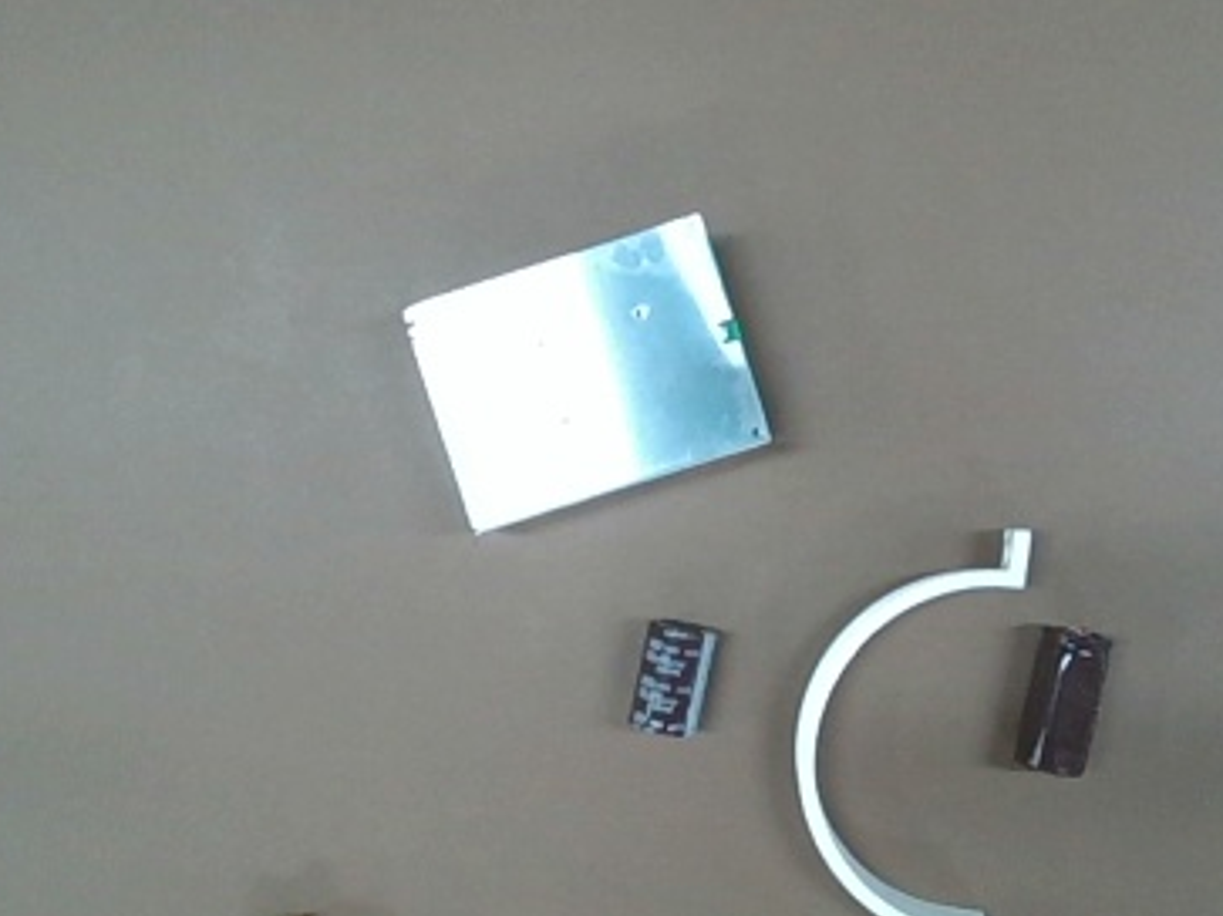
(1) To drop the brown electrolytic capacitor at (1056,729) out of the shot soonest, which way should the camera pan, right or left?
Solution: Left
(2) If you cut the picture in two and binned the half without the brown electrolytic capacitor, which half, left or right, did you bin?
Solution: Left
